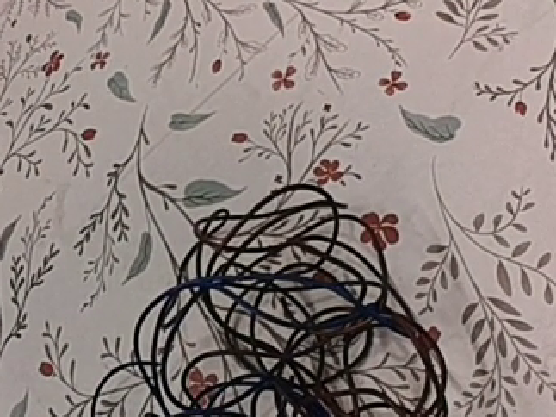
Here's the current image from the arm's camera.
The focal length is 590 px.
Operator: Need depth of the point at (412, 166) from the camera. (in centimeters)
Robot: 23.4
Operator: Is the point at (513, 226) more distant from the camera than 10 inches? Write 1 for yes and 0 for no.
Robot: 0
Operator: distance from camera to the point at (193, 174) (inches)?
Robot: 10.9
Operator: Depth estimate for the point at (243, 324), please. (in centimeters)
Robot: 23.7
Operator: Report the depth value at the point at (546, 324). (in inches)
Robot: 7.5
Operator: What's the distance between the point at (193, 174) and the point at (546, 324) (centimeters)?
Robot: 17.0
